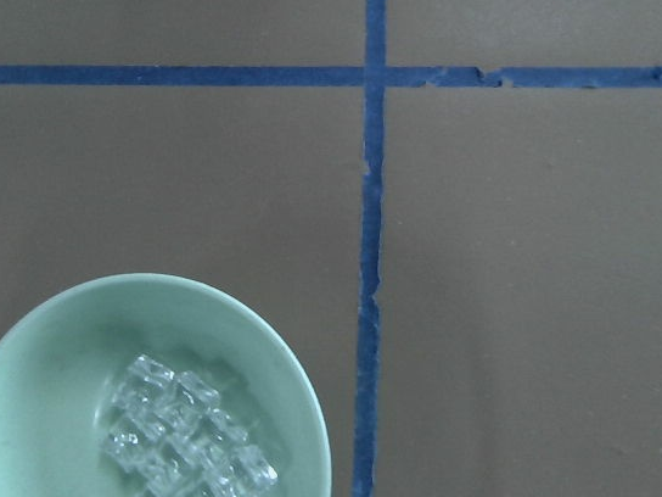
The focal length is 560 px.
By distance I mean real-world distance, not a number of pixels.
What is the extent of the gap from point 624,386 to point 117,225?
0.240 meters

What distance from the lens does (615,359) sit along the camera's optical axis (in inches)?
9.70

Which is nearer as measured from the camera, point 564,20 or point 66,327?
point 66,327

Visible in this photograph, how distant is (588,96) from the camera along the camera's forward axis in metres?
0.261

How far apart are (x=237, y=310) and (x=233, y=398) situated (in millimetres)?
56

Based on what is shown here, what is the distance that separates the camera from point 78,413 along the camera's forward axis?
0.790 ft

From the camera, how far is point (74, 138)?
0.272 metres

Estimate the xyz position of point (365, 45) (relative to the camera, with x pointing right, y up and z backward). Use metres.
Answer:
(0.016, 0.097, -0.269)

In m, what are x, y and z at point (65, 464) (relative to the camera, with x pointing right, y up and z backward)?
(-0.112, -0.091, -0.234)

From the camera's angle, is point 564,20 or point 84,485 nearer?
point 84,485

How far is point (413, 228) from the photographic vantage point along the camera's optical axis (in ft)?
0.845

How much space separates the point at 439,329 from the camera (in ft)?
0.825

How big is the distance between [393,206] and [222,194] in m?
0.080

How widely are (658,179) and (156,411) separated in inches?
9.66

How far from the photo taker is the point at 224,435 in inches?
9.56

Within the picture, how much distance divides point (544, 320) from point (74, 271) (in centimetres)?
21.7

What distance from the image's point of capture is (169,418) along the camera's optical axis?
0.244 m

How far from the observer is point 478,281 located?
0.253m

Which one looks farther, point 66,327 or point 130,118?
point 130,118

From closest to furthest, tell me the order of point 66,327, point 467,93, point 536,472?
point 66,327 → point 536,472 → point 467,93

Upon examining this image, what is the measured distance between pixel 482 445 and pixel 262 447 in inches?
3.75

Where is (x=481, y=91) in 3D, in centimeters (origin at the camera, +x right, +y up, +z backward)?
(7.0, 7.3, -26.4)

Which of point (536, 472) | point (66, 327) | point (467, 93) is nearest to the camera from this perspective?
point (66, 327)
